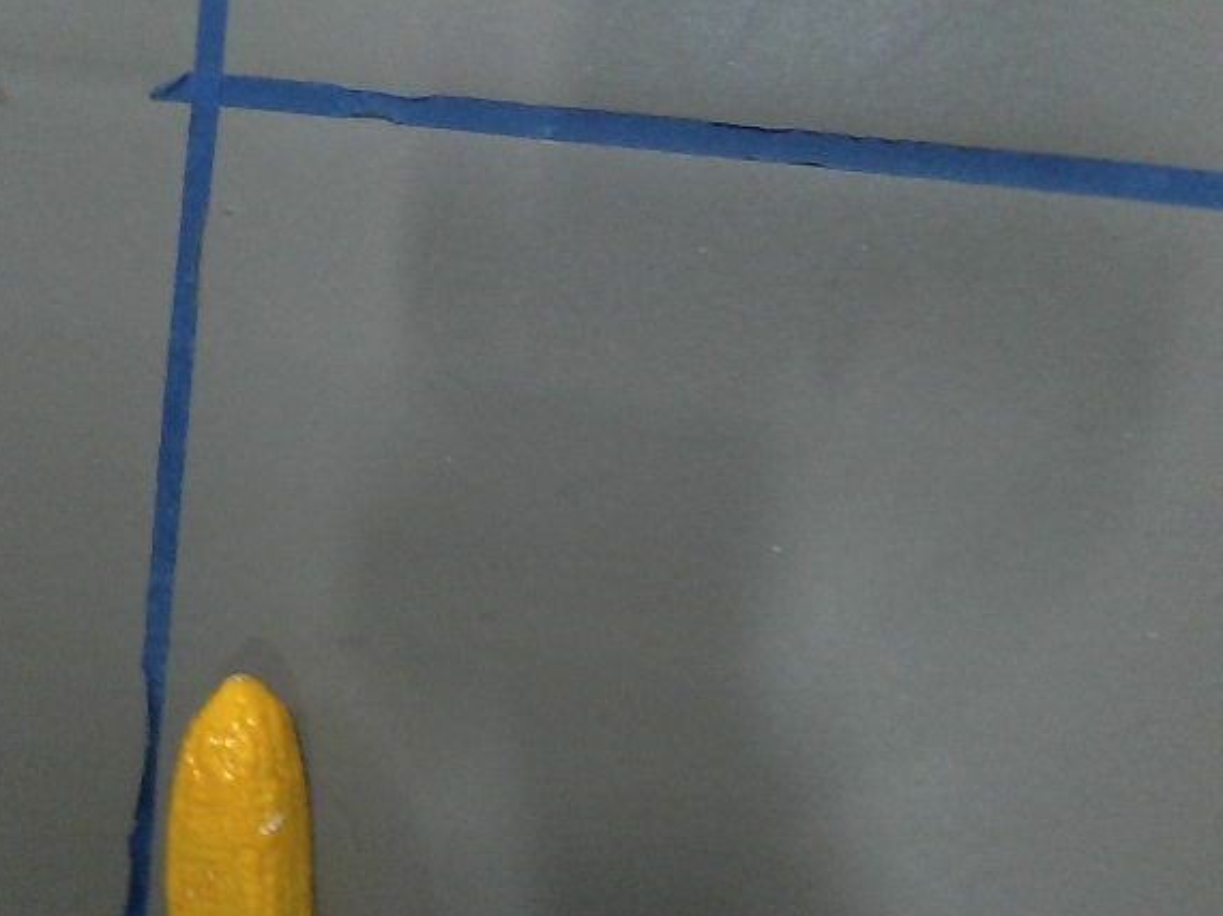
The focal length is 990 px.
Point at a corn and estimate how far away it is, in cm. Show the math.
Pixel: (239, 867)
Edges: (169, 835), (310, 832)
Span in the image = √((310 - 169)² + (835 - 832)²) = 141 px
Real span ≈ 4.4 cm
Depth = focal length · real span / span in the image = 990 · 4.4 / 141 = 30.9 cm
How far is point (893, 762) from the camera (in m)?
0.30
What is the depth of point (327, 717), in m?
0.33
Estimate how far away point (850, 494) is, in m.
0.29
